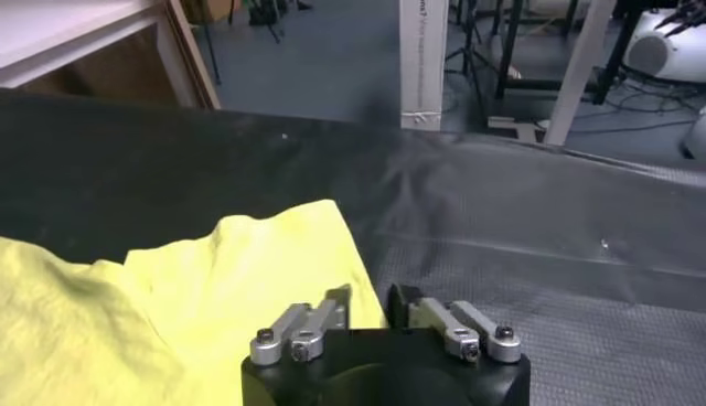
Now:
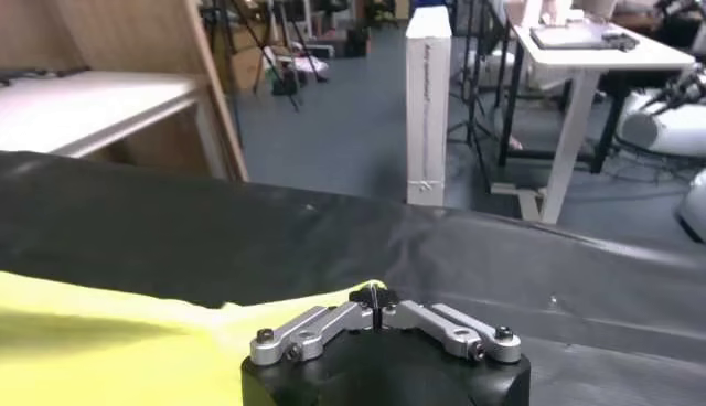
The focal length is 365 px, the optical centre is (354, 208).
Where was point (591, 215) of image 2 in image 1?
[592, 149]
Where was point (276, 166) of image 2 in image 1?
[258, 103]
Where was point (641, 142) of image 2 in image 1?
[648, 69]
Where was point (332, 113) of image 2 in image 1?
[317, 43]
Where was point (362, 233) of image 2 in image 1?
[351, 166]
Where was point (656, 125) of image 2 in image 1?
[667, 48]
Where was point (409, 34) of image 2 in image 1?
out of view
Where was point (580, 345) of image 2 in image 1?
[643, 304]
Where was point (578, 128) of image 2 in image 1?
[592, 50]
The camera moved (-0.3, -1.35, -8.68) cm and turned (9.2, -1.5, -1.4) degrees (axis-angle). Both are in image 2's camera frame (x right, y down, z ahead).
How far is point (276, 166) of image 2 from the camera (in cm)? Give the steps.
Same point in image 1: (258, 103)
Lens distortion: small
Without the rotation = (258, 103) rotated by (-9.2, 1.5, 1.4) degrees = (273, 163)
Parallax in x = 273 − 276 = -3 px, too small to triangulate
Estimated depth ≈ 237.0 cm
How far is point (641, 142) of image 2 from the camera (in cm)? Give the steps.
Same point in image 1: (648, 69)
Lens distortion: small
Without the rotation = (648, 69) rotated by (-9.2, 1.5, 1.4) degrees = (653, 138)
Parallax in x = 653 − 641 = 12 px
Pixels from centre = 653 − 354 = 299 px
Depth = (focal length × move right − pixels from centre × move ahead) ÷ parallax = (365 × (-0.3) − 299 × (-8.68)) ÷ 12 = (-109.5 − (-2595.32)) ÷ 12 = 2485.82 ÷ 12 = 207.2 cm
